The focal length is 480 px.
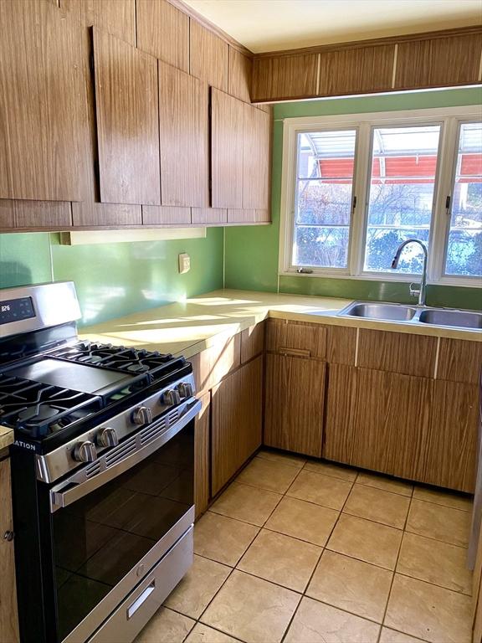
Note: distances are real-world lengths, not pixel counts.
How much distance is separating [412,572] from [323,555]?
0.37 metres

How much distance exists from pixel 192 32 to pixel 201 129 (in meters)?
0.40

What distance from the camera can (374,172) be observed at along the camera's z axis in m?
2.91

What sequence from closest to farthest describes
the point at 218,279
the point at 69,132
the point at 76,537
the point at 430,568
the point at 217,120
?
1. the point at 76,537
2. the point at 69,132
3. the point at 430,568
4. the point at 217,120
5. the point at 218,279

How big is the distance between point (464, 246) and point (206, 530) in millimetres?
2083

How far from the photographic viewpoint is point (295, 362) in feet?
8.93

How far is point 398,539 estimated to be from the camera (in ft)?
7.18

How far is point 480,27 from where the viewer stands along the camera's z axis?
219cm

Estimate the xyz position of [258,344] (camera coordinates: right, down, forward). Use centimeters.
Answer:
(10, 13, 270)

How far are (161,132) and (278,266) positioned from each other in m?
1.47

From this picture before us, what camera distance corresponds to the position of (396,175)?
9.39ft

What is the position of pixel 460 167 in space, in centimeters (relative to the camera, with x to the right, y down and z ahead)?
(124, -86, 271)

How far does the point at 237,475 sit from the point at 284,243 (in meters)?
1.53

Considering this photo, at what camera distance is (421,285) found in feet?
9.25

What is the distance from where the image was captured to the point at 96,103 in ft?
5.36

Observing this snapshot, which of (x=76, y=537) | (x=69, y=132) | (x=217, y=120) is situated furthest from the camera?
(x=217, y=120)

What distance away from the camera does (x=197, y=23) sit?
2.15 metres

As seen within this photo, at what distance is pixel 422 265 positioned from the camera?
2.88 meters

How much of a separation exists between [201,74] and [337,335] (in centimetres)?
145

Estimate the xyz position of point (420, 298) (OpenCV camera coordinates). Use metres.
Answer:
(1.05, -0.13, 2.82)

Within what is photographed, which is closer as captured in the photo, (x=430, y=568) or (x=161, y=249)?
(x=430, y=568)

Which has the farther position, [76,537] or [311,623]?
[311,623]

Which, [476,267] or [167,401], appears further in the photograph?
[476,267]
